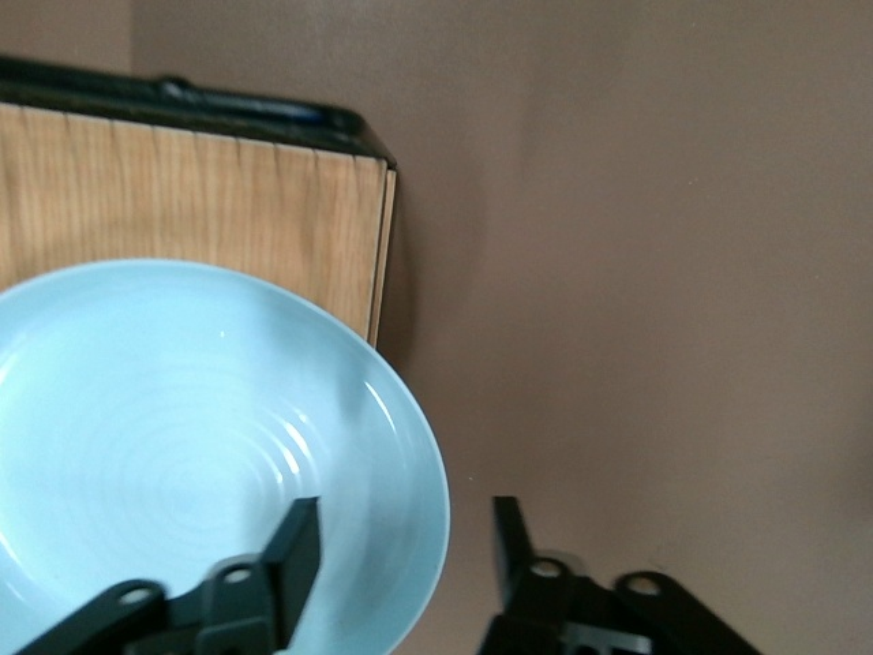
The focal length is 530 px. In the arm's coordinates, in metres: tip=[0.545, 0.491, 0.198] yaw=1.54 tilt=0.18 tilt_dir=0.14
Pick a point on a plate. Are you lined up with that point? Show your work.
Plate: at (183, 399)
Going straight down, the gripper lands at: (406, 467)
Gap right in the picture ~ -0.078 m
Gap up in the picture ~ 0.028 m
Picture right, in the arm's axes = (cos(yaw), sin(yaw)) = (cos(1.54), sin(1.54)) = (0.031, 1.000)
Picture up, in the arm's axes = (-sin(yaw), cos(yaw)) = (-1.000, 0.031)
Move = gap right * picture right + gap up * picture up = -0.078 * (0.031, 1.000) + 0.028 * (-1.000, 0.031) = (-0.030, -0.077) m
Goal = tip + move = (0.545, 0.491) + (-0.030, -0.077) = (0.515, 0.414) m
Length of the move = sqrt((-0.030)**2 + (-0.077)**2) = 0.083 m
Lined up (within 0.02 m)? 0.083 >= 0.02, so no
